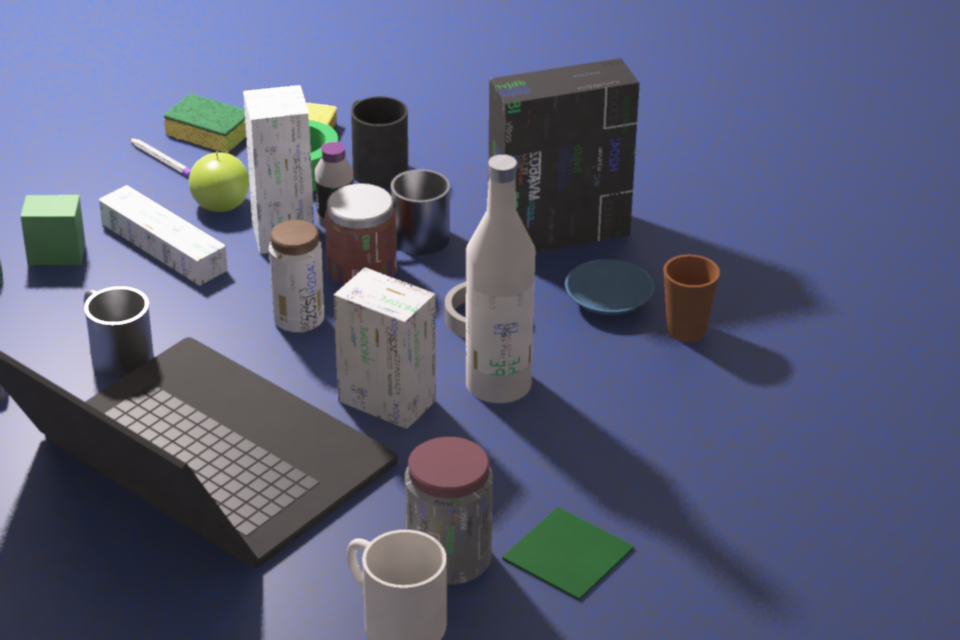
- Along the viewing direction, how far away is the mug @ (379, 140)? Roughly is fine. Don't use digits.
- Two hundred seventy-four centimetres.
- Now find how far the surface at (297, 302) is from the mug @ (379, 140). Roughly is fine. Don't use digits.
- Thirty-three centimetres.
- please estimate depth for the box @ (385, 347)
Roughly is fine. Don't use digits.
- Two hundred thirty-four centimetres.
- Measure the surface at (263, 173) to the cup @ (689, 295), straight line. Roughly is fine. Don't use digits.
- Fifty-four centimetres.
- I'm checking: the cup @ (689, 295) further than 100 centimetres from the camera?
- Yes.
